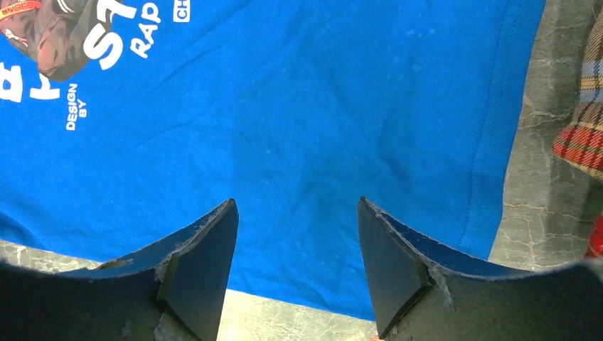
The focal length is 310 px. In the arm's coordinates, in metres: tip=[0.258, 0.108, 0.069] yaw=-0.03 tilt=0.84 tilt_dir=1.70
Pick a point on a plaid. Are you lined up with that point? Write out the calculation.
Plaid: at (579, 141)
Spot straight below the gripper: (313, 190)
Error right in the image ≈ 0.139 m
Error up in the image ≈ 0.031 m
Image right, in the arm's axes = (cos(yaw), sin(yaw)) = (cos(-0.03), sin(-0.03)) = (1.000, -0.030)
Image up, in the arm's axes = (-sin(yaw), cos(yaw)) = (0.030, 1.000)
Move = error right * image right + error up * image up = 0.139 * (1.000, -0.030) + 0.031 * (0.030, 1.000) = (0.140, 0.027) m
Target = tip + move = (0.258, 0.108) + (0.140, 0.027) = (0.398, 0.135) m
Distance to move = sqrt(0.140^2 + 0.027^2) = 0.143 m
Lined up (within 0.02 m)? 0.143 >= 0.02, so no
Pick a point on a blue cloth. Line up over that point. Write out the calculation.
Blue cloth: at (296, 106)
Spot straight below the gripper: (313, 190)
Error right in the image ≈ -0.012 m
Error up in the image ≈ 0.057 m
Image right, in the arm's axes = (cos(yaw), sin(yaw)) = (cos(-0.03), sin(-0.03)) = (1.000, -0.030)
Image up, in the arm's axes = (-sin(yaw), cos(yaw)) = (0.030, 1.000)
Move = error right * image right + error up * image up = -0.012 * (1.000, -0.030) + 0.057 * (0.030, 1.000) = (-0.010, 0.057) m
Target = tip + move = (0.258, 0.108) + (-0.010, 0.057) = (0.248, 0.165) m
Distance to move = sqrt((-0.010)^2 + 0.057^2) = 0.058 m
Already lined up (within 0.02 m)? 0.058 >= 0.02, so no
